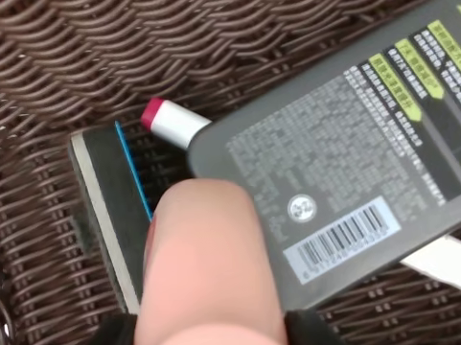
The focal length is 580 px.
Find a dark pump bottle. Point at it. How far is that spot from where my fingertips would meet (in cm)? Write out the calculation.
Where the fingertips would meet: at (214, 331), depth ~ 12.4 cm
Dark pump bottle: at (346, 162), depth ~ 16.9 cm
Ahead = object depth - fingertip depth = 16.9 - 12.4 = 4.5 cm
Right of the fingertips ~ 4.0 cm
Down from the fingertips ~ -3.8 cm
Distance = sqrt(ahead**2 + right**2 + down**2) = sqrt(4.5**2 + 4.0**2 + (-3.8)**2) = 7.1 cm
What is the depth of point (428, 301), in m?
0.220
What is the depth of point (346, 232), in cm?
16.6
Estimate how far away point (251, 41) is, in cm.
22.1
